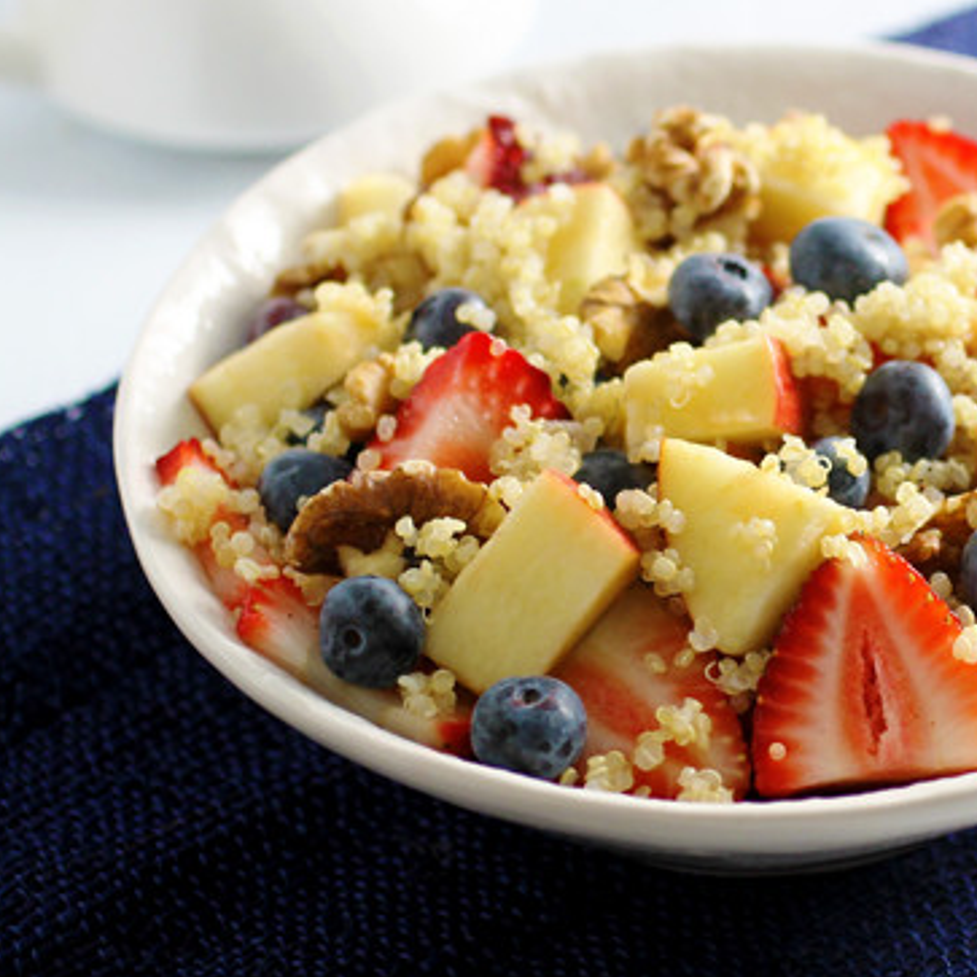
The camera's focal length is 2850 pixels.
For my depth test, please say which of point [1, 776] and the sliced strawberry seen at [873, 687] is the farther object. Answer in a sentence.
Of point [1, 776] and the sliced strawberry seen at [873, 687], the more distant from the viewpoint is point [1, 776].
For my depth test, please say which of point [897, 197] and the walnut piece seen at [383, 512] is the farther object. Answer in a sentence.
Of point [897, 197] and the walnut piece seen at [383, 512], the more distant from the viewpoint is point [897, 197].
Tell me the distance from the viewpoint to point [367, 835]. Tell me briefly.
The camera is separated from point [367, 835] by 38.6 cm.
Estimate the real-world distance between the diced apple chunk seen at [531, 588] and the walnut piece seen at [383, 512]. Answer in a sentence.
The walnut piece seen at [383, 512] lies at a distance from the diced apple chunk seen at [531, 588] of about 2.2 cm.
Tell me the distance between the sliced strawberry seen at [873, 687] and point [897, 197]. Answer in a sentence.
As the crow flies, the sliced strawberry seen at [873, 687] to point [897, 197] is 9.8 cm.
